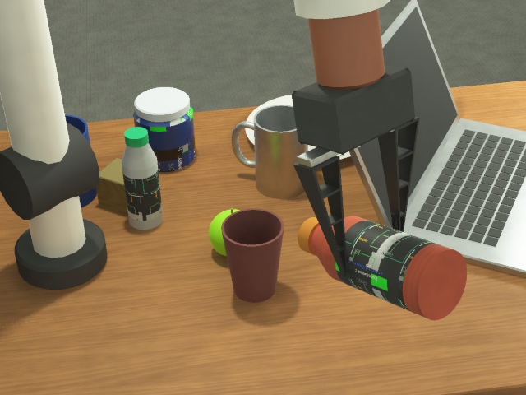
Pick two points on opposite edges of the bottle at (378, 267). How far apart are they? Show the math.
Actual size ≈ 5.1 cm
Opposite edges: (368, 293), (394, 229)
Size in the image = √((394 − 368)² + (293 − 229)²) = 69 px
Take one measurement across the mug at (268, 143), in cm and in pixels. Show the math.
Actual size ≈ 12.5 cm
Opposite edges: (257, 113), (289, 197)
Size in the image = √((289 − 257)² + (197 − 113)²) = 90 px
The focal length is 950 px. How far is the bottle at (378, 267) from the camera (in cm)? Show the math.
Depth = focal length × actual size / size in the image = 950 × 5.1 / 69 = 70.2 cm
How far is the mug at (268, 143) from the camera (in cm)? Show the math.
Depth = focal length × actual size / size in the image = 950 × 12.5 / 90 = 131.9 cm
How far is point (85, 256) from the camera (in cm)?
116.7
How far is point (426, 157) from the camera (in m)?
1.341
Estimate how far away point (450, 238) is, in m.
1.217
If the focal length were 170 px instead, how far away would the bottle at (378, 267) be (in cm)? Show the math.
Depth = focal length × actual size / size in the image = 170 × 5.1 / 69 = 12.6 cm
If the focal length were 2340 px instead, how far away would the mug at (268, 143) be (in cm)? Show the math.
Depth = focal length × actual size / size in the image = 2340 × 12.5 / 90 = 325.0 cm
